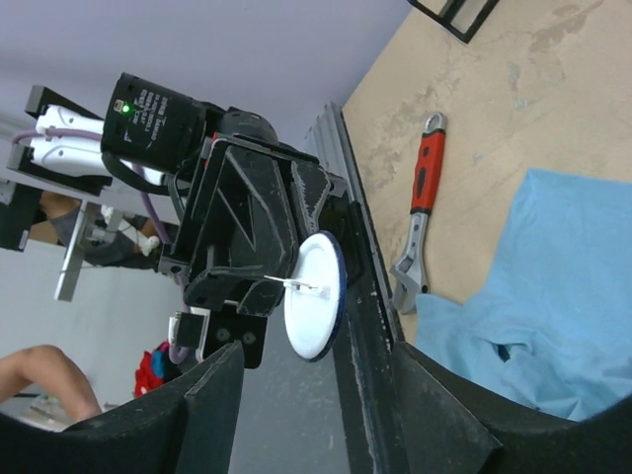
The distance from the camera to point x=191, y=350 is 29.8 centimetres.
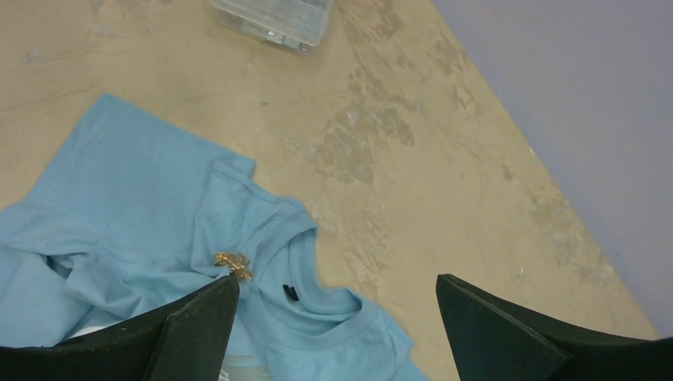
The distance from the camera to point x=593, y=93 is 42.2 centimetres.
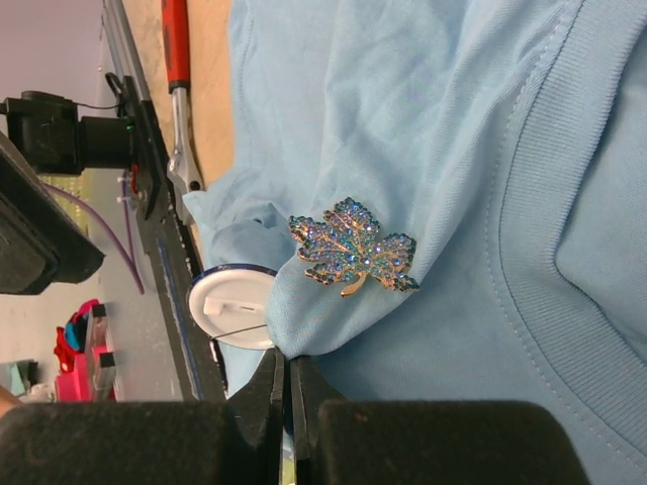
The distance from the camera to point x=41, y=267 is 10.9 centimetres.
